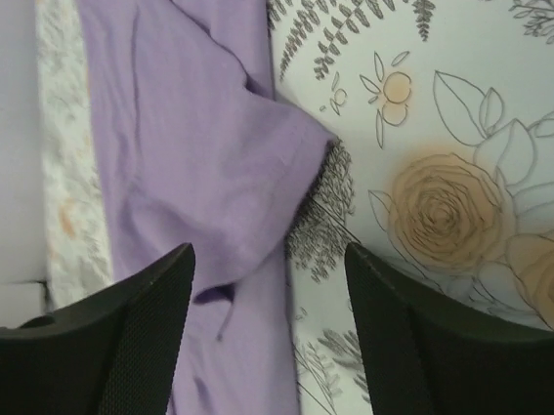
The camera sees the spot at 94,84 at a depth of 32 cm.
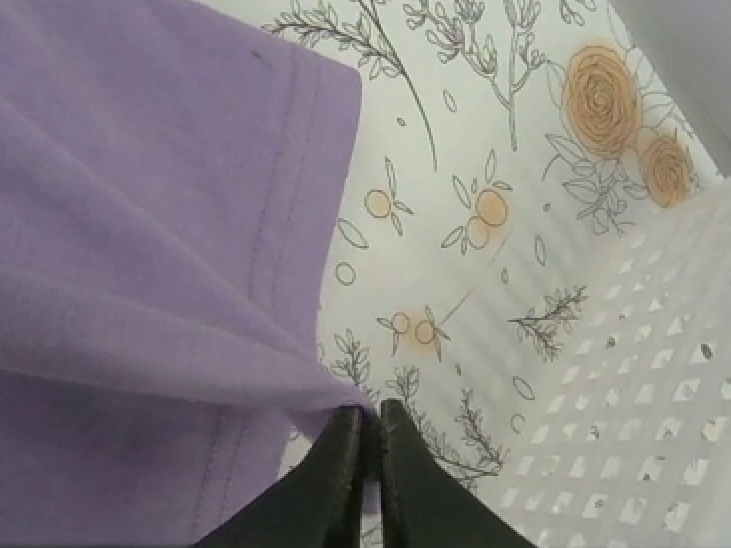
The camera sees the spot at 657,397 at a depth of 19 cm.
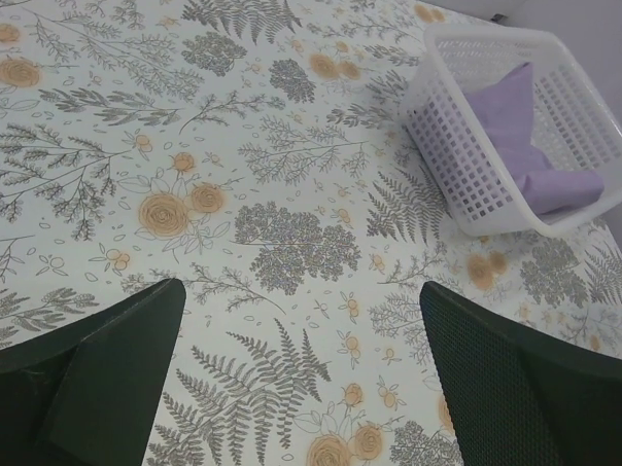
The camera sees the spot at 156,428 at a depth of 27 cm.
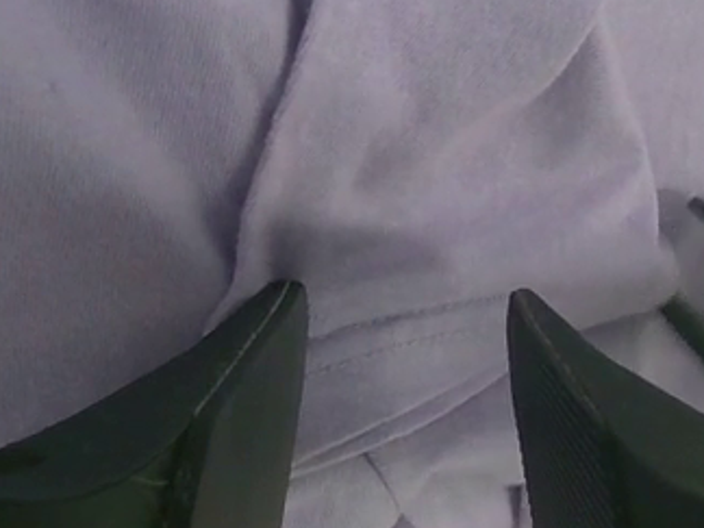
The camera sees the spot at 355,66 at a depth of 13 cm.
